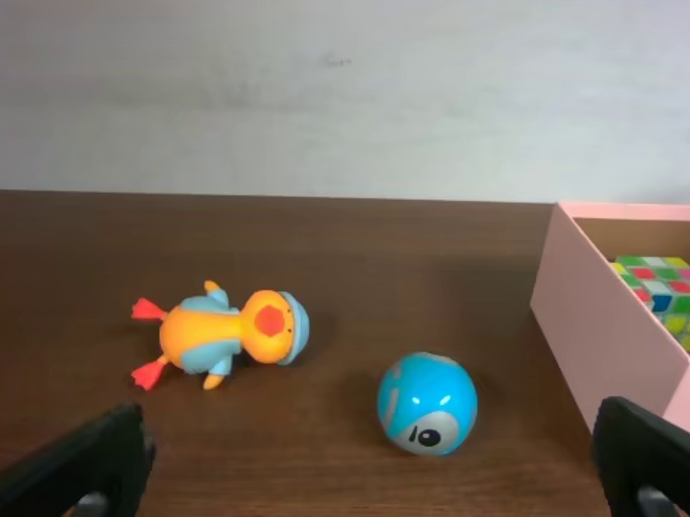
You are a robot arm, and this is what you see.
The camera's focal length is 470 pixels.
Input: Coming at the multicoloured cube at (664,280) from the same side as the orange-and-blue toy: is that the left or right in the camera image?
1. right
2. left
Output: 2
Input: To check whether a tray fits between them, you run a ruler from the orange-and-blue toy toward the multicoloured cube at (664,280). Which way in the picture does it point, right or left?
1. right
2. left
Output: 1
